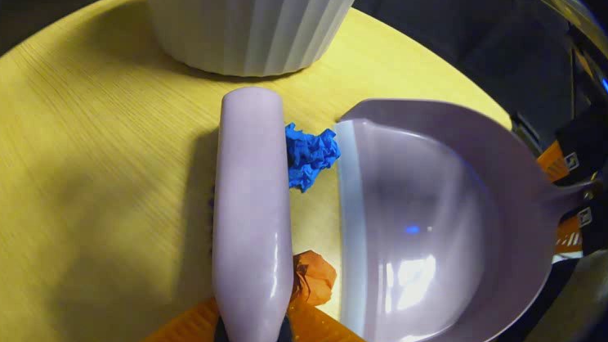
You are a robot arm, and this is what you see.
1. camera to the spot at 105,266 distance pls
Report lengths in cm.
10.1 centimetres.
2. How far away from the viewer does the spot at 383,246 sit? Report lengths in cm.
15.9 centimetres.
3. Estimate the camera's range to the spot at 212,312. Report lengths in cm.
10.1 centimetres.
